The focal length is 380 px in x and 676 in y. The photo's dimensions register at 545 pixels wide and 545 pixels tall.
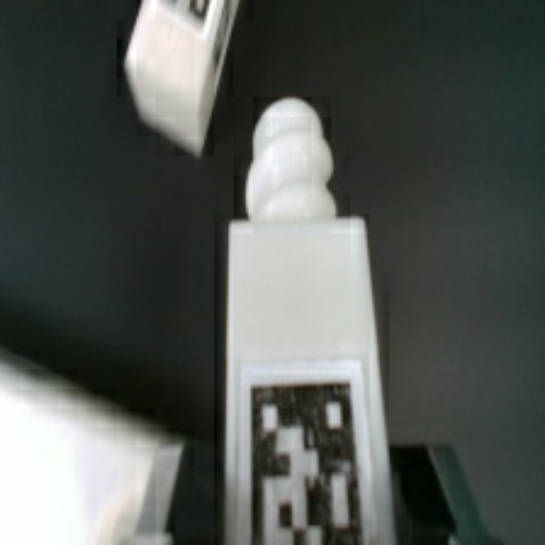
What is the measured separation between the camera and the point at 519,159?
8.26 inches

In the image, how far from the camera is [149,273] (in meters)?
0.173

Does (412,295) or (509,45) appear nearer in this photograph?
(412,295)

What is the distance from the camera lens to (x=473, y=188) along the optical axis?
0.668ft

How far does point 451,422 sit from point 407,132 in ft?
0.278

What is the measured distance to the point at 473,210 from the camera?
202 millimetres

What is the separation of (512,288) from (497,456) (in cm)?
4.9

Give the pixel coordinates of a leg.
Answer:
(305,293)

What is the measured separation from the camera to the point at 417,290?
0.192 m

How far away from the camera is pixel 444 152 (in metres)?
0.204

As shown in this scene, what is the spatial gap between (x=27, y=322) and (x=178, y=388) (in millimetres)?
65

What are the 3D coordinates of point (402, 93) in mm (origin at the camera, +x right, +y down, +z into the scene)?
(67, -52, 204)

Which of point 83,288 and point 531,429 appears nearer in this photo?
point 83,288

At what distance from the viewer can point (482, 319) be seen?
0.195 m

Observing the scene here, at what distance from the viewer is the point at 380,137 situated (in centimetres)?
19.9

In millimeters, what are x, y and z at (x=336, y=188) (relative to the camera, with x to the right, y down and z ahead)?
(30, -22, 191)

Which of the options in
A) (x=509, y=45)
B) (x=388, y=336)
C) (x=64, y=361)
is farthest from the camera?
(x=509, y=45)

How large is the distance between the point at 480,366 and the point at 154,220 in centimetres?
16.3
